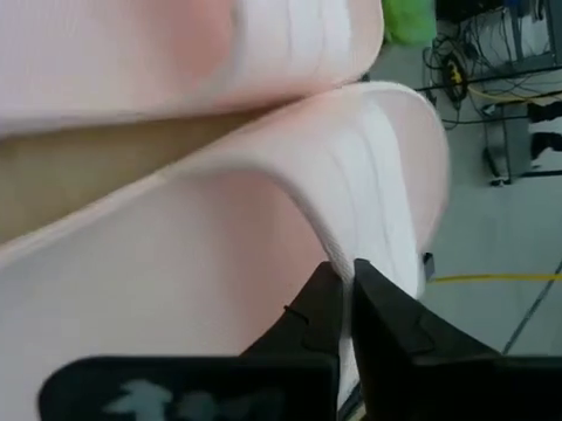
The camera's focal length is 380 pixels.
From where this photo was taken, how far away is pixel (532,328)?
2.80 m.

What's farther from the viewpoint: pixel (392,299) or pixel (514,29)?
Pixel (514,29).

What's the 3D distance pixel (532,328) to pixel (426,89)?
2.11 m.

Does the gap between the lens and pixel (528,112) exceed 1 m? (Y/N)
Y.

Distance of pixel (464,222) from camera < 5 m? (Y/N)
Y.

